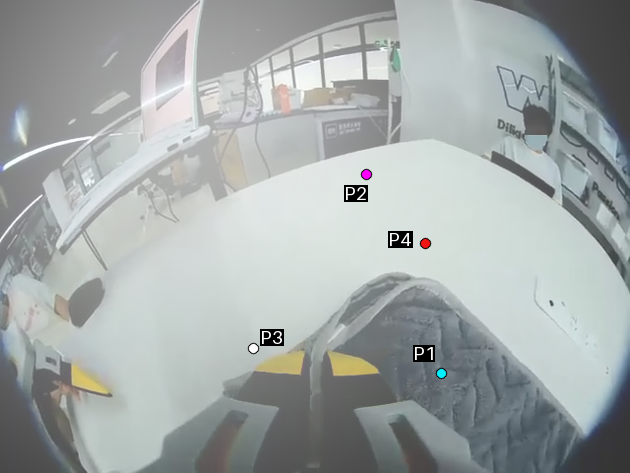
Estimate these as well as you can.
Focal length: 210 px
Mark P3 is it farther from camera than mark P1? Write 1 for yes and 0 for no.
1
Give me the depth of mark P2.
Maybe 0.354 metres.
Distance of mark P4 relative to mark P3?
The distance is about 0.203 metres.
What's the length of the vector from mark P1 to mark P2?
roughly 0.339 metres
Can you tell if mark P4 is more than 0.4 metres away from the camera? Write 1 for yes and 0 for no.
0
